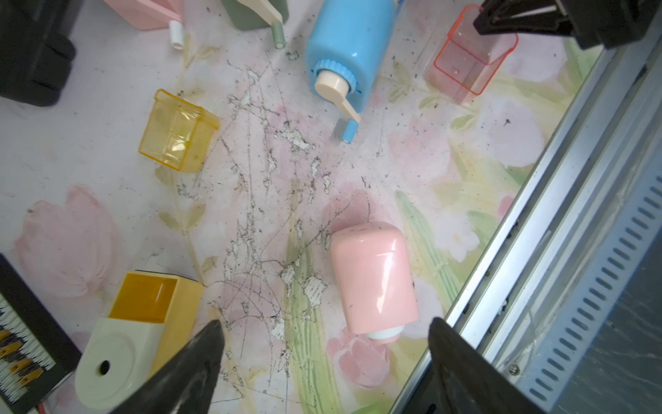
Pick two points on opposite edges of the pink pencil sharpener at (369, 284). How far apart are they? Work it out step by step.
Physical size ≈ 5.1 cm
Edges: (339, 291), (412, 275)
Size in the image = sqrt((412 - 339)^2 + (291 - 275)^2) = 75 px
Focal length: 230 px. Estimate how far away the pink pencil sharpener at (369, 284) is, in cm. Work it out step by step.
Depth = focal length * physical size / size in the image = 230 * 5.1 / 75 = 15.6 cm
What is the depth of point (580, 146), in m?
0.233
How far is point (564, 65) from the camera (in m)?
0.234
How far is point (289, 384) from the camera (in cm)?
23.9
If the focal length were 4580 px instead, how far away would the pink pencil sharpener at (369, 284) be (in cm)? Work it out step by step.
Depth = focal length * physical size / size in the image = 4580 * 5.1 / 75 = 311.4 cm
